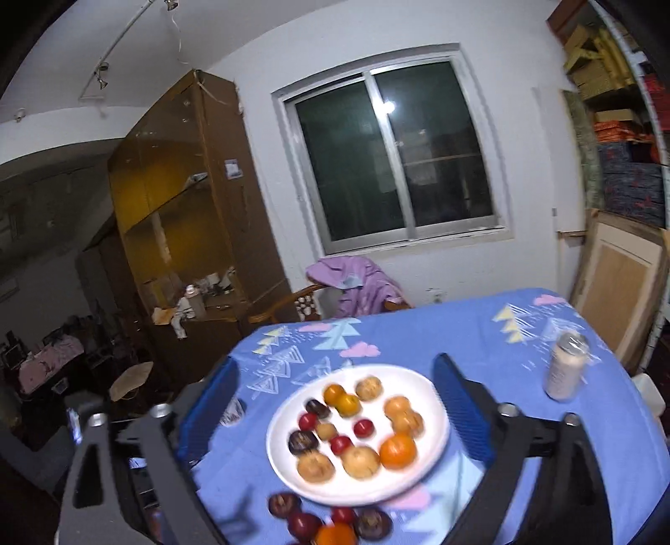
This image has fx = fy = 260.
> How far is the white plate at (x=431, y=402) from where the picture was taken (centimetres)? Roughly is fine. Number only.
31
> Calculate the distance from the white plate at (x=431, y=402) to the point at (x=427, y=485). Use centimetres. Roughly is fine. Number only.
12
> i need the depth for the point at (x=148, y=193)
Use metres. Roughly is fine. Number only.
1.37
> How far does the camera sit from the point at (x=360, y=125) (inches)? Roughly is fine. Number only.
52
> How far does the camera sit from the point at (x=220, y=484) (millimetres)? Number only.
262
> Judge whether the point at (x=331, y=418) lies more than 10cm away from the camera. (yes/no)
yes
